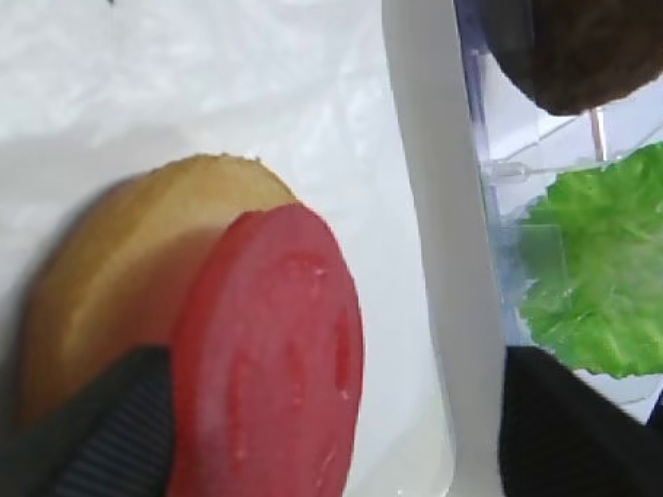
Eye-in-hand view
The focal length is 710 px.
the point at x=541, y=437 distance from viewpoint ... 10.1 centimeters
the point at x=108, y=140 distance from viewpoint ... 15.8 centimeters
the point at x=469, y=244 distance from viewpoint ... 26.3 centimeters
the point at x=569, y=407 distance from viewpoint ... 9.4 centimeters
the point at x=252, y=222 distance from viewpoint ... 14.9 centimeters
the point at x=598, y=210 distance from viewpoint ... 31.6 centimeters
